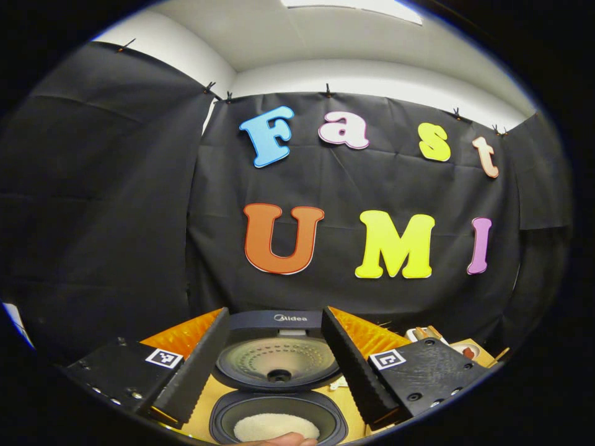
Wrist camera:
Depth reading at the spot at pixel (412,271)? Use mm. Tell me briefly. The distance between the lens and the spot at pixel (412,271) is 706 mm.
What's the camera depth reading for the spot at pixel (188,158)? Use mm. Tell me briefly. Relative to the camera, the spot at pixel (188,158) sits at a depth of 765 mm.
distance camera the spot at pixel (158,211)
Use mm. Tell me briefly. The spot at pixel (158,211) sits 650 mm from the camera.
